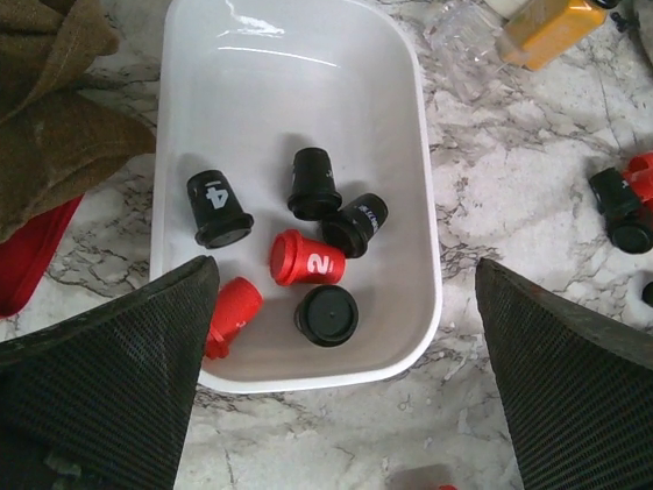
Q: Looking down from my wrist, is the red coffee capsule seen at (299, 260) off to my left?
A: Yes.
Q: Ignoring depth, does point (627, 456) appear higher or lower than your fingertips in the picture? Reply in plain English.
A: Point (627, 456) is lower in the picture.
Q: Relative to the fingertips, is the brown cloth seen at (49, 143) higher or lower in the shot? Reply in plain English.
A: The brown cloth seen at (49, 143) is higher in the shot.
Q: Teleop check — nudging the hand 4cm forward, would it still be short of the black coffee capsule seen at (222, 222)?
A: Yes.
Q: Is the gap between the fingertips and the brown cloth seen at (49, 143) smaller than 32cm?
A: Yes.
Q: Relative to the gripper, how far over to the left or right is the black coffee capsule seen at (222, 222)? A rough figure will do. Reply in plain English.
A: In the left-right direction, the black coffee capsule seen at (222, 222) is displaced from the claw by 7cm to the left.
